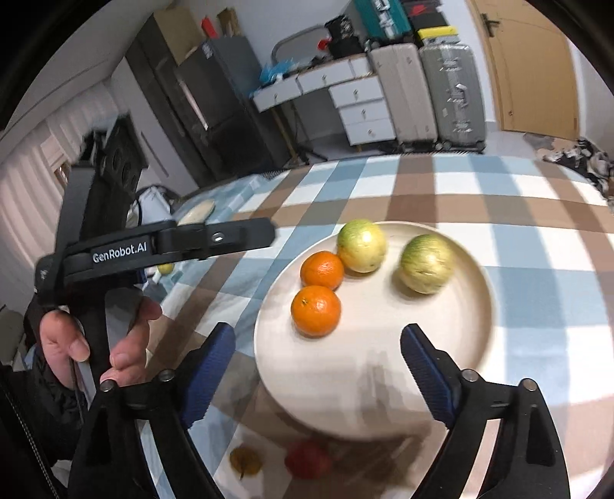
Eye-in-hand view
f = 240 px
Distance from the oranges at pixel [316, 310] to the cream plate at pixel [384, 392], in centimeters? 8.1 centimetres
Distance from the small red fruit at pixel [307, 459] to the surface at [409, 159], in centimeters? 44.6 centimetres
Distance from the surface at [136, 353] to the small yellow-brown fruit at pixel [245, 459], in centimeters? 11.0 centimetres
